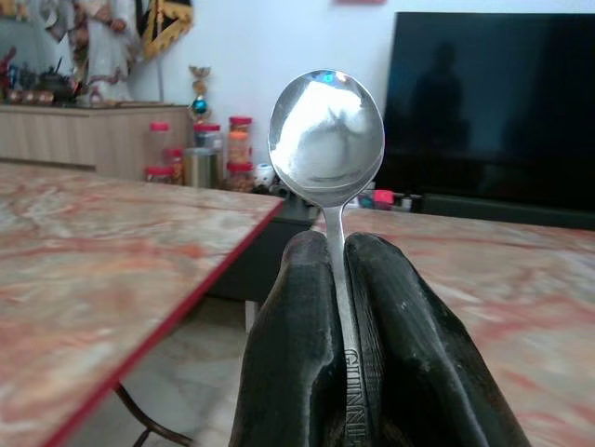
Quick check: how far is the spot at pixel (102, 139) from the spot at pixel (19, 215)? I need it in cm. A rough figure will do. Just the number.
52
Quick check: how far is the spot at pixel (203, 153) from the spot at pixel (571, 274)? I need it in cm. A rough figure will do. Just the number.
111
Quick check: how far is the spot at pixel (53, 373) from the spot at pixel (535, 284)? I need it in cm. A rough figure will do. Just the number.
56
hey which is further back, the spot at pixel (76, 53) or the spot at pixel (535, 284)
spot at pixel (76, 53)
